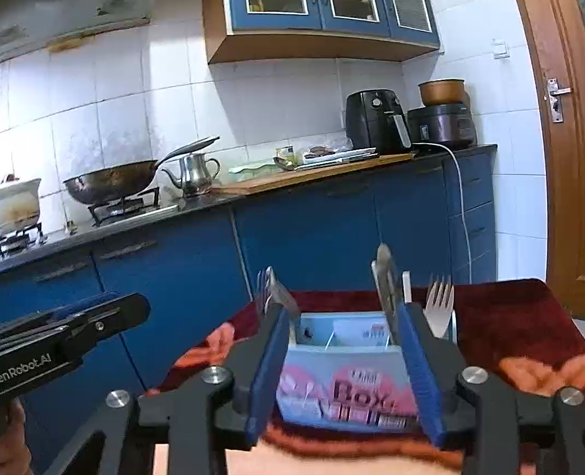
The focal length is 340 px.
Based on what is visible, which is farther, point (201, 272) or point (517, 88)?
point (517, 88)

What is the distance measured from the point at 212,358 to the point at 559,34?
1.52 m

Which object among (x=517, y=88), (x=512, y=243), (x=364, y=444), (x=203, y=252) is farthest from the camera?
(x=512, y=243)

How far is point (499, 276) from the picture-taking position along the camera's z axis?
150.5 cm

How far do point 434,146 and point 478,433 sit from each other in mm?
1392

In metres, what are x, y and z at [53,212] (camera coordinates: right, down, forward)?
(-0.920, -0.084, 1.046)

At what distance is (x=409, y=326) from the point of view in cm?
10.6

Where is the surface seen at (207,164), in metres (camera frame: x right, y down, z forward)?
(-0.335, -0.278, 1.259)

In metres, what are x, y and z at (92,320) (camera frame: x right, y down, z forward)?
(-0.101, 0.041, 0.144)

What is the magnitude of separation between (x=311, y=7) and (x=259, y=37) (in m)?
0.24

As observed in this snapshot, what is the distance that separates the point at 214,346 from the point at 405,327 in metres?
0.47

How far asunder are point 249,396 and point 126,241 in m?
0.78

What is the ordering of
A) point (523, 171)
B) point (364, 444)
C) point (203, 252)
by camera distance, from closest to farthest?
point (364, 444), point (203, 252), point (523, 171)

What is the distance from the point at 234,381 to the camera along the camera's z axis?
86 mm

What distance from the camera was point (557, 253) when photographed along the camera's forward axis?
111.3 cm

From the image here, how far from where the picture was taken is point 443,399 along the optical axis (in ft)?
0.24

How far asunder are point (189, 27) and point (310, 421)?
4.728ft

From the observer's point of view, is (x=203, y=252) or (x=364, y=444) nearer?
(x=364, y=444)

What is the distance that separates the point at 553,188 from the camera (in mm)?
1066

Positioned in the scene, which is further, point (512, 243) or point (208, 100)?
point (512, 243)

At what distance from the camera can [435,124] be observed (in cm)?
133.5

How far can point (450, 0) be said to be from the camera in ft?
4.08

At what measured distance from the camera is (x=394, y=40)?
49.76 inches
